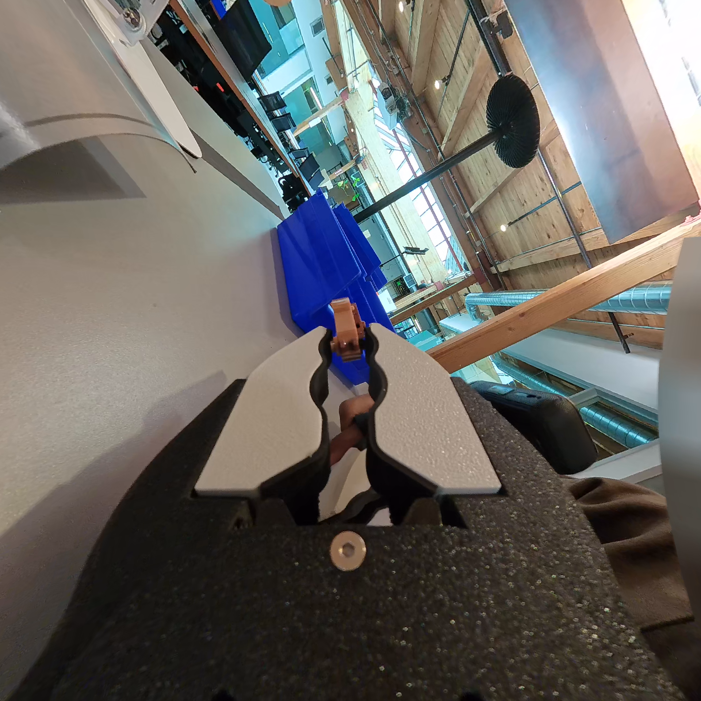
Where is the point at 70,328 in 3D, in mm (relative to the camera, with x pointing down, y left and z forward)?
(-9, 109, 114)

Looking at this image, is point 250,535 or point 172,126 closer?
point 250,535

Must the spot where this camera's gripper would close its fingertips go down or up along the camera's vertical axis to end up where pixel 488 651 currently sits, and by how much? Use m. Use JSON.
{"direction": "down", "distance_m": 0.050}

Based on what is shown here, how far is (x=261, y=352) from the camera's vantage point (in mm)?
252

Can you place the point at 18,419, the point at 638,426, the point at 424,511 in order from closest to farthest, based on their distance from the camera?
the point at 424,511
the point at 18,419
the point at 638,426

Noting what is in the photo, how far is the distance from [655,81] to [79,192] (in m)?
2.84

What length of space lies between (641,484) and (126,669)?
2851 mm

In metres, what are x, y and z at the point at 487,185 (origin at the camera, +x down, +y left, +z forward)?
(-2.689, -2.236, 4.797)

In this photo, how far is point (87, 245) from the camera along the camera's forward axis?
14.0 centimetres

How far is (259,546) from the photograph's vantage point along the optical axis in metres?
0.05

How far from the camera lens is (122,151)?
20.4 cm

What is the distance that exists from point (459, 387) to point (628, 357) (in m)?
4.08

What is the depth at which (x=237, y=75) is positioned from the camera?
204.8 cm

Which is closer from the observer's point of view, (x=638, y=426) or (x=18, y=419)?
(x=18, y=419)

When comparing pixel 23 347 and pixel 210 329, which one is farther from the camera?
pixel 210 329

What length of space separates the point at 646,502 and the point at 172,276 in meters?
0.48

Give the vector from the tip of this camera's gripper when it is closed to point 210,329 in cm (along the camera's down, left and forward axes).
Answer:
(-0.5, 9.4, 5.6)

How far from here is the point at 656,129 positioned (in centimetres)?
175.2

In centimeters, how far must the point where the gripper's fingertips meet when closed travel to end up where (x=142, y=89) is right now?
33.2

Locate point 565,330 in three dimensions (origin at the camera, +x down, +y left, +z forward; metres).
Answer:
(-0.275, -3.025, 4.140)

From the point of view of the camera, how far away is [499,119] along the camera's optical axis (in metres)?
1.50

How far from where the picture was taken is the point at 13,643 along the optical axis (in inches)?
2.69

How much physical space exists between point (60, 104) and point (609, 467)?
2963mm

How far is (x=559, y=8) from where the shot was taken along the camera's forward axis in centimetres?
171.3

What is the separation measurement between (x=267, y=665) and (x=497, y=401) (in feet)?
0.65

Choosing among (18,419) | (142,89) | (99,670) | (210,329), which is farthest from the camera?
(142,89)

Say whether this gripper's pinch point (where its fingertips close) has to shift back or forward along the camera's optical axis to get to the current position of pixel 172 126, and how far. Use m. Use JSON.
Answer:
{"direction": "forward", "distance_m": 0.153}
